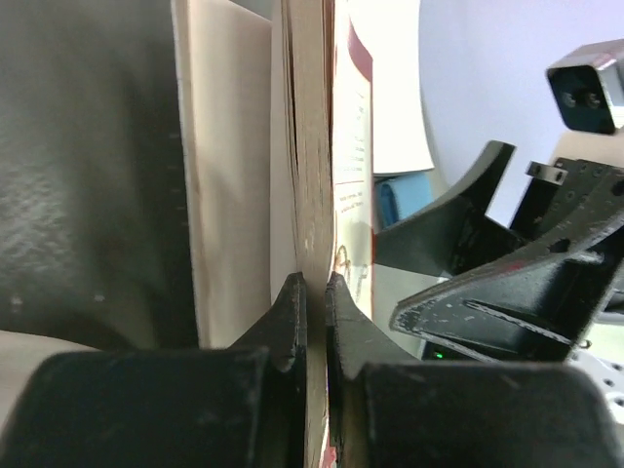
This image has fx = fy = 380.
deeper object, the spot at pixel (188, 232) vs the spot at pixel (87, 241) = spot at pixel (188, 232)
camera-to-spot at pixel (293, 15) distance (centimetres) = 11.7
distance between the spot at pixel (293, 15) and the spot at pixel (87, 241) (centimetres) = 11.7
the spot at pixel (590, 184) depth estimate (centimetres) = 18.9
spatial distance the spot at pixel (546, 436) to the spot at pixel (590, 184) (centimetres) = 20.3
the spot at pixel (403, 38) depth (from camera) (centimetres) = 40.8
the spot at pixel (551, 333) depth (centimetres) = 17.3
